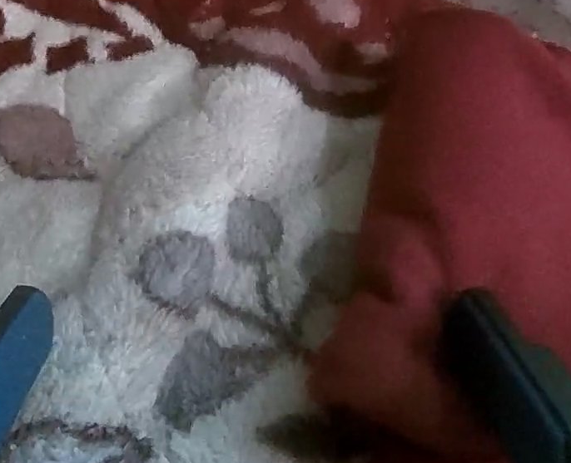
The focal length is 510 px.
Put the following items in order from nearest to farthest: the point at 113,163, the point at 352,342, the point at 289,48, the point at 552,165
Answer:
the point at 352,342 → the point at 552,165 → the point at 113,163 → the point at 289,48

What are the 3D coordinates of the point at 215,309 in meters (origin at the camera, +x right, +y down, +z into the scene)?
(-0.019, 0.022, 0.138)

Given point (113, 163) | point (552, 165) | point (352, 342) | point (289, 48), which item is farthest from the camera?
point (289, 48)

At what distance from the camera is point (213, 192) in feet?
0.490

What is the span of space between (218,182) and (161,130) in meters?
0.032

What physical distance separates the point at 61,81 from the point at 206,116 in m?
0.077

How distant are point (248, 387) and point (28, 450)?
5.8 cm

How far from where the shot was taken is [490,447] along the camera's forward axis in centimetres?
10.0

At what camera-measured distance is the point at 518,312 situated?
117mm

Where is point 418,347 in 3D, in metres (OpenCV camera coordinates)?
(0.030, 0.027, 0.111)

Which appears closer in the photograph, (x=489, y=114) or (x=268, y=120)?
(x=489, y=114)

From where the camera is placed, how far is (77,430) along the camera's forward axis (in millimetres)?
109

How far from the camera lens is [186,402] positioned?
4.91 inches

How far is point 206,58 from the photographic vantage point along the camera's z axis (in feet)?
0.633

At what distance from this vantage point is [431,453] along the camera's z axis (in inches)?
4.15

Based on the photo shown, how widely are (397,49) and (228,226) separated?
0.126 meters

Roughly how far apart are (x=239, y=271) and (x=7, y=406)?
74 millimetres

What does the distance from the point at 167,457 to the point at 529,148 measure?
0.425 ft

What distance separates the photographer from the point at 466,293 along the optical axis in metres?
0.109

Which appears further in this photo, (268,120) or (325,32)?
(325,32)

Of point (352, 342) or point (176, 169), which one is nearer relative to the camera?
point (352, 342)

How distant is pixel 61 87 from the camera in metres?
0.189

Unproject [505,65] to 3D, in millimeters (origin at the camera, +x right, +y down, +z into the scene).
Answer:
(72, -51, 149)
